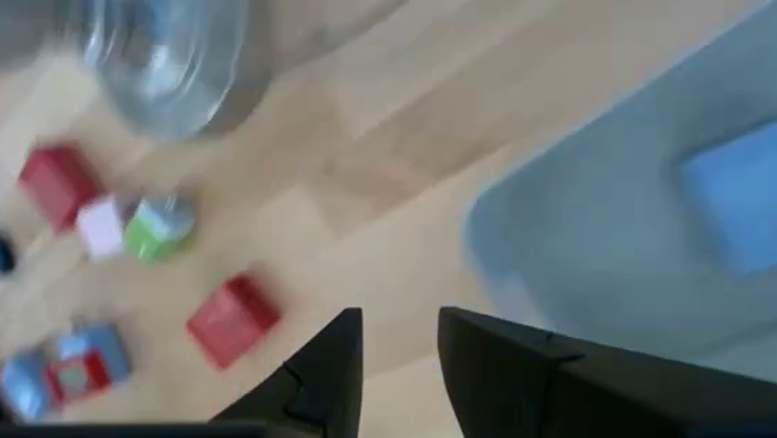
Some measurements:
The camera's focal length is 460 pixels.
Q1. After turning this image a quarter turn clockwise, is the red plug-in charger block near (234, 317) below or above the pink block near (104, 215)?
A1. Below

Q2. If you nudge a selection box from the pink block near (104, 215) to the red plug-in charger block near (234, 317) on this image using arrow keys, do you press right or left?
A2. Right

